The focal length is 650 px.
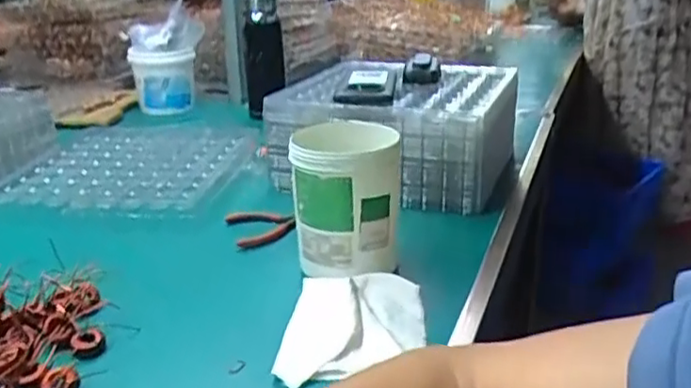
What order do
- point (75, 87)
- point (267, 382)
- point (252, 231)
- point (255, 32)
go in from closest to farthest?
point (267, 382) < point (252, 231) < point (255, 32) < point (75, 87)

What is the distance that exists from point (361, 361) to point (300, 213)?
15.9cm

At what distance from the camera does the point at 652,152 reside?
1.857m

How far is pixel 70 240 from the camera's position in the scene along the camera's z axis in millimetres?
719

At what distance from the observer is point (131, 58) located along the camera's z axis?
1195mm

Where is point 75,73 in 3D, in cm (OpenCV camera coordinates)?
(-54.1, -24.1, 131.2)

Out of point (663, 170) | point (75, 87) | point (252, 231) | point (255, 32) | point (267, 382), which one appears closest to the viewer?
point (267, 382)

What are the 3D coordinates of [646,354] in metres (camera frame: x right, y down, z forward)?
(0.126, 0.067, 0.275)

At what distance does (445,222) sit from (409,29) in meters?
0.701

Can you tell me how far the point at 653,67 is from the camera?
6.564ft

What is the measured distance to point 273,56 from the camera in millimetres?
1114

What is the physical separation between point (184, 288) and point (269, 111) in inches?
11.05

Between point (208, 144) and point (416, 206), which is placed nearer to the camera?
point (416, 206)

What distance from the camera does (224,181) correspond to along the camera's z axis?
2.785 ft

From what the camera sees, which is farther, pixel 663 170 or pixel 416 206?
pixel 663 170

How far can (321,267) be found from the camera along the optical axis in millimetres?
627

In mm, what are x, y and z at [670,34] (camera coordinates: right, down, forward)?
(1016, -499, 2046)

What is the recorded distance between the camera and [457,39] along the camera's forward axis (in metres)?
1.492

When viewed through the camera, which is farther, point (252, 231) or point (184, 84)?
point (184, 84)

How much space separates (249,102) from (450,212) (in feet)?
1.807

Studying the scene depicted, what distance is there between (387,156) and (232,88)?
0.707m

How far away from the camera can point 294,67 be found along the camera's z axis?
4.739 feet

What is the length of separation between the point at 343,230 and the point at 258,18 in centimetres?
60.8
